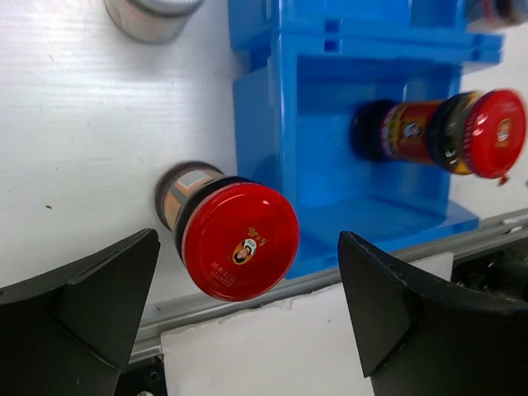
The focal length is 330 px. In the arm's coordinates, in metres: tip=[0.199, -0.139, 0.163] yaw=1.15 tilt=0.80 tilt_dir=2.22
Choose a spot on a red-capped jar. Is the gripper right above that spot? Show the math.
Red-capped jar: at (239, 241)
Where the gripper would land: (231, 227)
Error right in the image ≈ 0.005 m
Error up in the image ≈ -0.008 m
Image right, in the arm's axes = (cos(yaw), sin(yaw)) = (cos(1.15), sin(1.15)) = (0.408, 0.913)
Image up, in the arm's axes = (-sin(yaw), cos(yaw)) = (-0.913, 0.408)
Move = error right × image right + error up × image up = 0.005 × (0.408, 0.913) + (-0.008) × (-0.913, 0.408) = (0.009, 0.001) m
New position = tip + move = (0.199, -0.139) + (0.009, 0.001) = (0.208, -0.138) m
Distance to move = √(0.009² + 0.001²) = 0.009 m
Lined up (within 0.02 m)? 0.009 < 0.02, so yes
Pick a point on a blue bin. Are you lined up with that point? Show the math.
Blue bin: at (346, 49)
Where the gripper would land: (231, 227)
Error right in the image ≈ 0.087 m
Error up in the image ≈ 0.098 m
Image right, in the arm's axes = (cos(yaw), sin(yaw)) = (cos(1.15), sin(1.15)) = (0.408, 0.913)
Image up, in the arm's axes = (-sin(yaw), cos(yaw)) = (-0.913, 0.408)
Move = error right × image right + error up × image up = 0.087 × (0.408, 0.913) + 0.098 × (-0.913, 0.408) = (-0.054, 0.119) m
New position = tip + move = (0.199, -0.139) + (-0.054, 0.119) = (0.145, -0.020) m
Distance to move = √((-0.054)² + 0.119²) = 0.131 m
Lined up (within 0.02 m)? 0.131 ≥ 0.02, so no
